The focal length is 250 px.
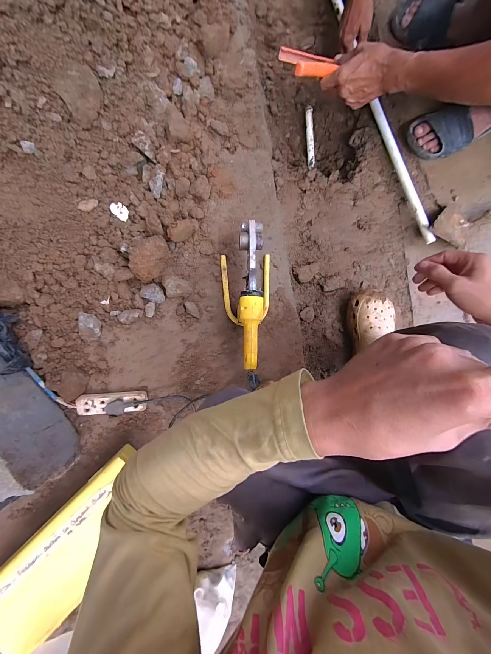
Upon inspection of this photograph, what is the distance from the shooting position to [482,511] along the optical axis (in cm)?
30.2

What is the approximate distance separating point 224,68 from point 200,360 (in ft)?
2.201

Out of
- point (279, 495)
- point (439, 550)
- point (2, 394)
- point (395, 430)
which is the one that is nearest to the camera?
point (395, 430)

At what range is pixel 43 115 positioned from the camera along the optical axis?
0.446 meters

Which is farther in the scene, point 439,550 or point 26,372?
point 26,372

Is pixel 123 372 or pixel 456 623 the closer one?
pixel 456 623

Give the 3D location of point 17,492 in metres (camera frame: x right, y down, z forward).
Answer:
(-0.358, 0.261, 0.397)

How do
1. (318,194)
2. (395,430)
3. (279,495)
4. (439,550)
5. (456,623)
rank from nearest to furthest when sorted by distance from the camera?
1. (395,430)
2. (456,623)
3. (439,550)
4. (279,495)
5. (318,194)

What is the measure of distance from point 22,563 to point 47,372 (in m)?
0.359

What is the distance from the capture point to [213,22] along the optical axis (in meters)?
0.549

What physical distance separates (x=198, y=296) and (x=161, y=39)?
0.528 meters

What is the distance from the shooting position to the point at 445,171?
643 millimetres

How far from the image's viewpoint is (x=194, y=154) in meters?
0.590

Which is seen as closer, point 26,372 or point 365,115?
point 26,372

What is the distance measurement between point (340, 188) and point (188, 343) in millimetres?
559

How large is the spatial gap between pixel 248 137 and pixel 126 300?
48.5 cm

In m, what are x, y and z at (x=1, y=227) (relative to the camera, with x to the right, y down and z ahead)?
(-0.479, -0.196, 0.496)

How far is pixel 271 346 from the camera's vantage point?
64.5cm

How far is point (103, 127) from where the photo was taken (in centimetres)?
49.5

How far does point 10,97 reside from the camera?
0.419m

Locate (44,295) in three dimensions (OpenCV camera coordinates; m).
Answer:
(-0.428, -0.068, 0.539)

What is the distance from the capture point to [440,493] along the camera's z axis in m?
0.301

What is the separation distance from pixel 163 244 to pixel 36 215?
247mm
